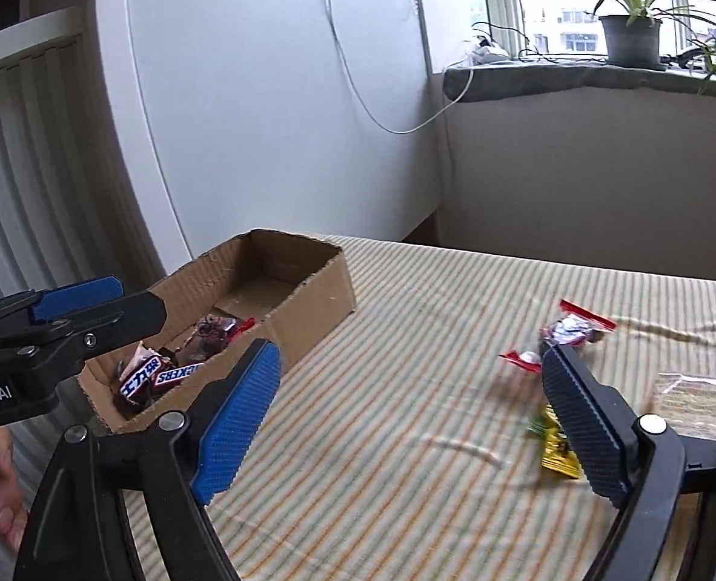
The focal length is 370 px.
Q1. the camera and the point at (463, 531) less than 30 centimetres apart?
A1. Yes.

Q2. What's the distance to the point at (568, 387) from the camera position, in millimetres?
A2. 87 millimetres from the camera.

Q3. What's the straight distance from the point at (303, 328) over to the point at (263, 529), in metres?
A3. Close to 0.163 metres.

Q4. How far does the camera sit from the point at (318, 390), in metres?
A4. Around 0.279 metres.

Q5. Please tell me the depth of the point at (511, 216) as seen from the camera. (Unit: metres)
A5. I'd estimate 0.753 metres.

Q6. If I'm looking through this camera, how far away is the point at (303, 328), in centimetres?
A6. It's 30.2 centimetres away.

